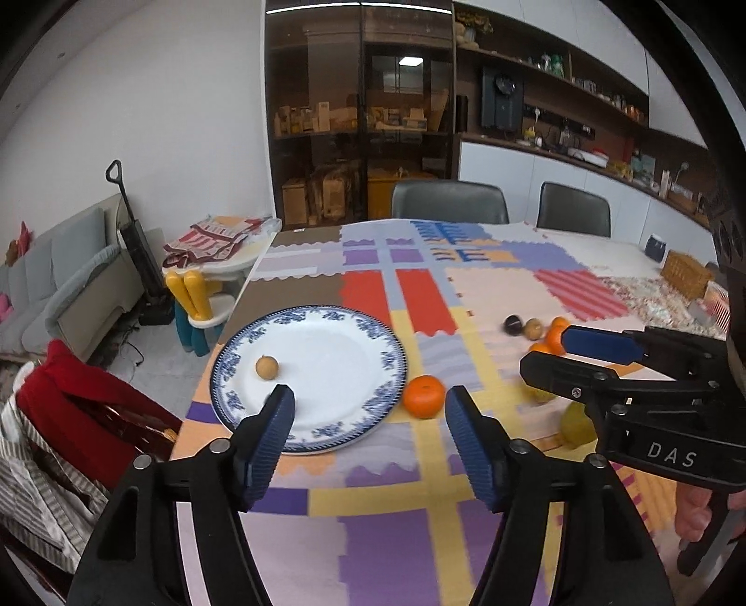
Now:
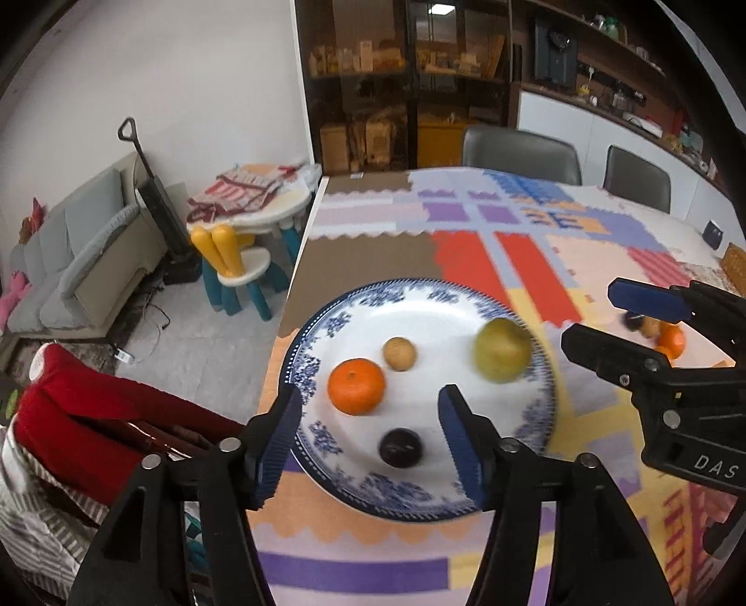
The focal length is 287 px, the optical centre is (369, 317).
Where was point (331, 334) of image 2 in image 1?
[251, 341]
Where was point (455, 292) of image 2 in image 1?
[343, 313]
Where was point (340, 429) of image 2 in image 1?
[246, 397]
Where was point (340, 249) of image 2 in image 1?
[271, 288]
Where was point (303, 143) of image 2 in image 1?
[267, 198]
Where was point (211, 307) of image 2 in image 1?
[182, 348]
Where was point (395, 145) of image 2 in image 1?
[353, 197]
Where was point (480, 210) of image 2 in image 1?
[391, 253]
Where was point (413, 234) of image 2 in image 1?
[328, 275]
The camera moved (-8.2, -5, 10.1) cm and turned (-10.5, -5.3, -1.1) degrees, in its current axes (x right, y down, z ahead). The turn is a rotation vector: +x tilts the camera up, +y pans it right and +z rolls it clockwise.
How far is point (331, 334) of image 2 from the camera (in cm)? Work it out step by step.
Same point in image 1: (251, 341)
Lens distortion: too large to triangulate
Estimated depth ≈ 24.5 cm
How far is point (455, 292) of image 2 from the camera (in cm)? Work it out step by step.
Same point in image 1: (343, 313)
Lens distortion: small
With the camera's turn undone = (343, 313) rotated by (10.5, 5.3, 1.1) degrees = (370, 259)
Disparity in x = 370 - 455 = -85 px
Pixels from centre = 370 - 369 = 1 px
Depth = (focal length · move right - pixels from centre · move ahead) / disparity = (287 · (-8.2) - 1 · 10.1) / (-85) = (-2353.4 - 10.1) / (-85) = -2363.5 / (-85) = 27.8 cm
